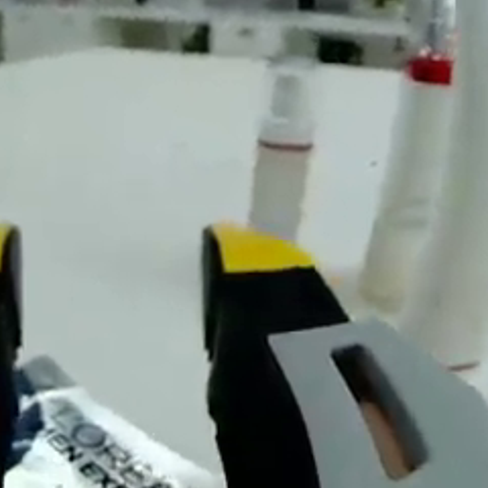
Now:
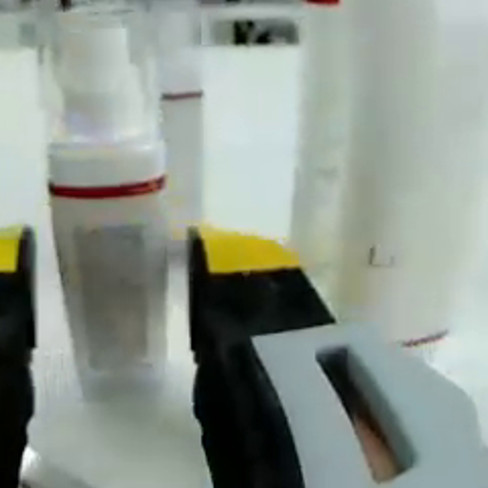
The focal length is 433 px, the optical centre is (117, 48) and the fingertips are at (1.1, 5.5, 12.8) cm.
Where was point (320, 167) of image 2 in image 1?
[405, 218]
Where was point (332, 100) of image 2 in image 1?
[423, 165]
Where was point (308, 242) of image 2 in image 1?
[383, 274]
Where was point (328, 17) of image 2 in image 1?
[429, 93]
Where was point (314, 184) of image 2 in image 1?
[396, 228]
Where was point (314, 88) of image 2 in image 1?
[406, 148]
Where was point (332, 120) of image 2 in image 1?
[420, 180]
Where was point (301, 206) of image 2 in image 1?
[383, 244]
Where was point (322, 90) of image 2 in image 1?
[414, 154]
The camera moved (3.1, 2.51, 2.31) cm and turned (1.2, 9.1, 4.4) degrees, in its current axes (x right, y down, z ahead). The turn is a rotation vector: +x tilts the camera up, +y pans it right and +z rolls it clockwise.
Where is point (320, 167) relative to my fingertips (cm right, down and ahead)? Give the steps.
In image 1: (405, 218)
Lens distortion: too large to triangulate
Depth ≈ 15.4 cm
Right of the camera ≈ 8.0 cm
Down from the camera ≈ 4.8 cm
Offset = (right, down, depth) - fingertips = (8.0, 4.8, 15.4) - (1.1, 5.5, 12.8) = (6.9, -0.7, 2.6) cm
Between the fingers? no
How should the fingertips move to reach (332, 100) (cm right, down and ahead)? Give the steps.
In image 1: (423, 165)
Lens distortion: too large to triangulate
Depth ≈ 14.9 cm
Right of the camera ≈ 8.1 cm
Down from the camera ≈ 2.0 cm
Offset = (right, down, depth) - fingertips = (8.1, 2.0, 14.9) - (1.1, 5.5, 12.8) = (7.0, -3.5, 2.1) cm
Between the fingers? no
